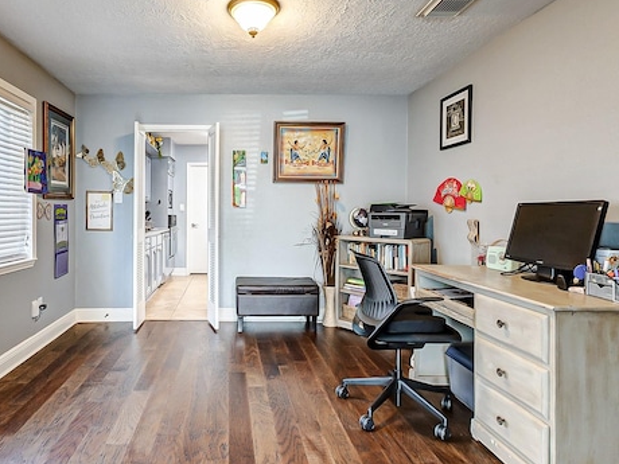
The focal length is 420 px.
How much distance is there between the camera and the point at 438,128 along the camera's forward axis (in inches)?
148

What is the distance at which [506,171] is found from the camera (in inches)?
110

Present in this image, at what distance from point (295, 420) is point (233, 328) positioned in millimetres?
1911

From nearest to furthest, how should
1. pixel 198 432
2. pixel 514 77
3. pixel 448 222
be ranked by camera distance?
pixel 198 432 → pixel 514 77 → pixel 448 222

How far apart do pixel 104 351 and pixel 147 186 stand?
10.8 ft

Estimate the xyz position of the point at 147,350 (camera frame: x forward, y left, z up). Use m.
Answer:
(3.44, 1.35, -0.98)

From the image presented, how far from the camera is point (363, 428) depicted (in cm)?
225

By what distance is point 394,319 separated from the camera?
228 cm

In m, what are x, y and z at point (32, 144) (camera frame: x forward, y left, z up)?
(3.22, 2.21, 0.70)

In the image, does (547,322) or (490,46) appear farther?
(490,46)

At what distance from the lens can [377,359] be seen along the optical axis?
3.36 meters

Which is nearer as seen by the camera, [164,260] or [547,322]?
[547,322]

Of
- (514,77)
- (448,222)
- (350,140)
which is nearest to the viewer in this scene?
(514,77)

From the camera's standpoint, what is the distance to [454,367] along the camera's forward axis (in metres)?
2.81

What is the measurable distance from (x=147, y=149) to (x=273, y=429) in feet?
13.4

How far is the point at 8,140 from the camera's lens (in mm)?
2908

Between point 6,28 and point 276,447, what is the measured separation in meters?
3.05

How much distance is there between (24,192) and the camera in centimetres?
317

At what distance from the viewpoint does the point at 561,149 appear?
7.61 feet

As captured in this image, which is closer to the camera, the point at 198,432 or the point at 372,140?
the point at 198,432

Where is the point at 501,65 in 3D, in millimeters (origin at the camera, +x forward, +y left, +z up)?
(2811, -1293, 1131)

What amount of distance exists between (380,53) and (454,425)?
2564mm

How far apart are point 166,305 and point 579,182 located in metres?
4.35
